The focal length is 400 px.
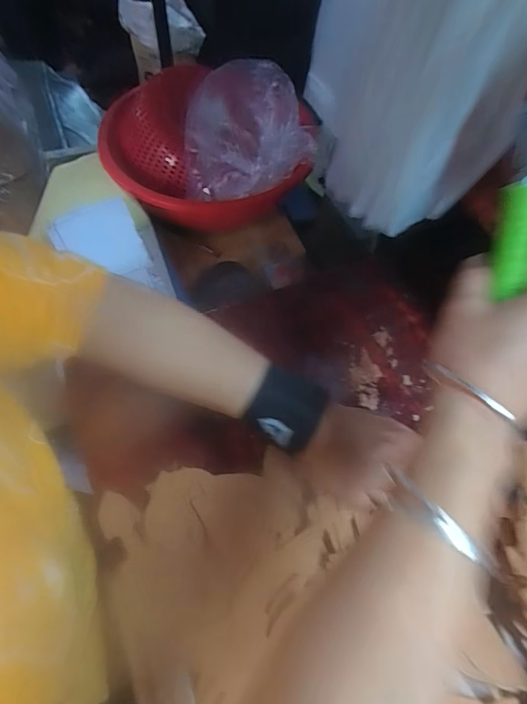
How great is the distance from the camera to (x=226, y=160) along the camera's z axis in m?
0.674

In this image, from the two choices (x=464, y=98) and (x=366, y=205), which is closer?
(x=464, y=98)

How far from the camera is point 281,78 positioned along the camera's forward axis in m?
0.626

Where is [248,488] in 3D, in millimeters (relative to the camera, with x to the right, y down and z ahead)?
(-13, 118, 349)

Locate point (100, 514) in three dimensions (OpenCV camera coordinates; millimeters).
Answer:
(-134, 133, 331)

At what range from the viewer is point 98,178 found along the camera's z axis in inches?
28.06

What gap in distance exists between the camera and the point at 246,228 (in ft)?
2.597

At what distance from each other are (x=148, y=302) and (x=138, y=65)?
2005mm

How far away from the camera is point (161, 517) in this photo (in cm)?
33.5

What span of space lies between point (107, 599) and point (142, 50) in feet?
6.783

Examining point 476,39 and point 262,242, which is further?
point 262,242

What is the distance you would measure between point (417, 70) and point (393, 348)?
0.259m

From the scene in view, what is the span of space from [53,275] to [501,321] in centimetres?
27.1

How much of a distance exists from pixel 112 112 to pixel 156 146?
0.169 meters

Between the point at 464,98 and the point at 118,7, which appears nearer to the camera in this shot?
the point at 464,98

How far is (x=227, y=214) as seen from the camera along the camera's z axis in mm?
711

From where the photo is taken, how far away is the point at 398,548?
0.575 ft

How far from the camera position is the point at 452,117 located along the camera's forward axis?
0.946 ft

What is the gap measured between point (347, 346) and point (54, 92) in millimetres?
1568

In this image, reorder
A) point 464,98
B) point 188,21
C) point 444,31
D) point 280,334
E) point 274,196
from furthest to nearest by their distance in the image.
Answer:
point 188,21 → point 274,196 → point 280,334 → point 464,98 → point 444,31

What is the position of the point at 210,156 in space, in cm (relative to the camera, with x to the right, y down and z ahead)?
(-8.9, -32.9, 68.0)

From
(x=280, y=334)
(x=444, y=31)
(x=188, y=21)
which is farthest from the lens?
(x=188, y=21)

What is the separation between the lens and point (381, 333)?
17.97 inches
